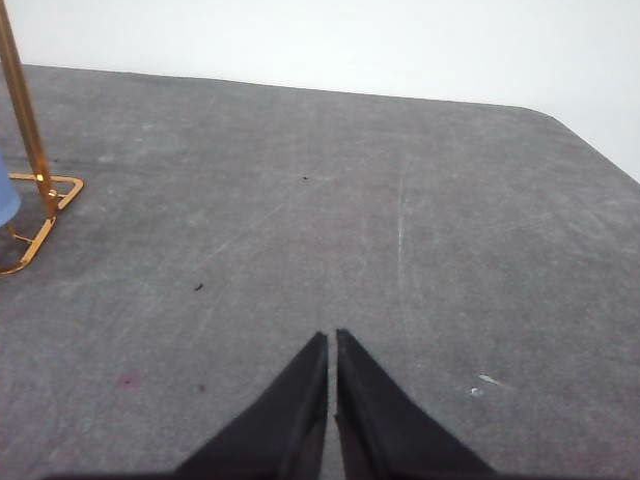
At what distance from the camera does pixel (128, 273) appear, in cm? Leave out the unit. 31.2
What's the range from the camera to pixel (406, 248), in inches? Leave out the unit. 14.5
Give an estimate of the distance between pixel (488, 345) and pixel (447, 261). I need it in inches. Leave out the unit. 3.3
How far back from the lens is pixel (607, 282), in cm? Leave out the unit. 35.4
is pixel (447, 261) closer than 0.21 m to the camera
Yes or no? No
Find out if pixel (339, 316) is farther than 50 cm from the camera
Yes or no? No
